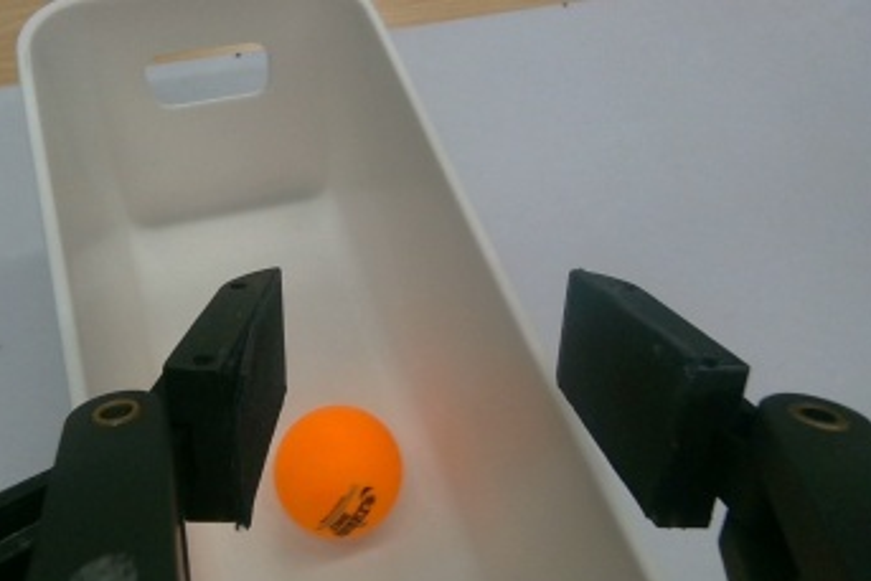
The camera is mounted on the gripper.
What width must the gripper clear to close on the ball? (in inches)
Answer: 1.6 inches
